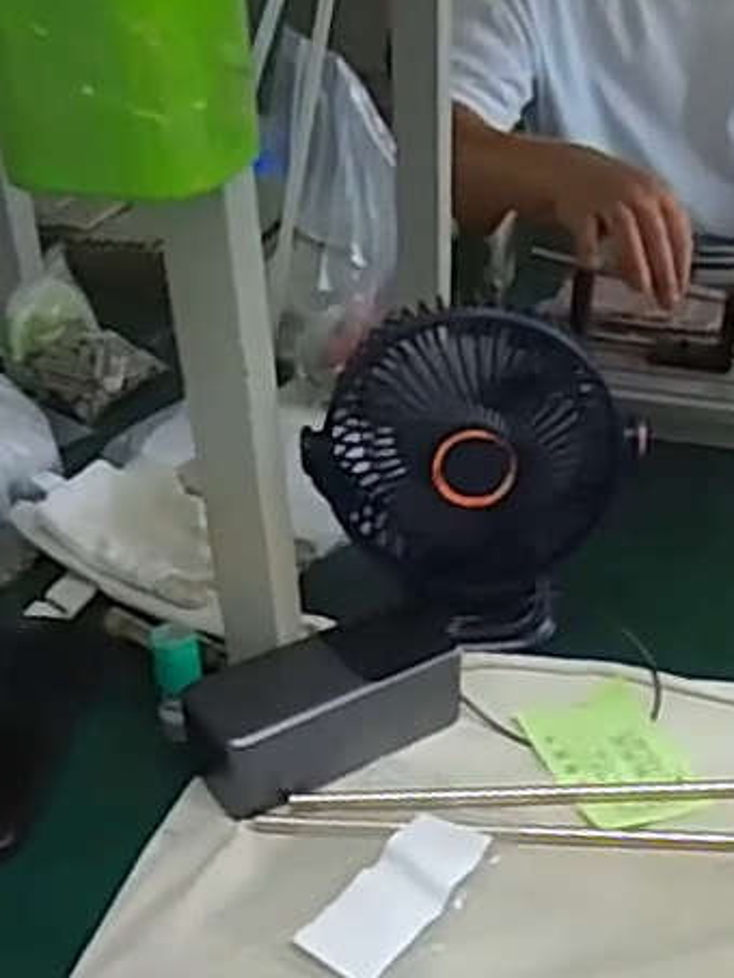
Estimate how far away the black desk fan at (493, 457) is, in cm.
62.2
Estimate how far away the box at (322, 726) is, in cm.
58.5
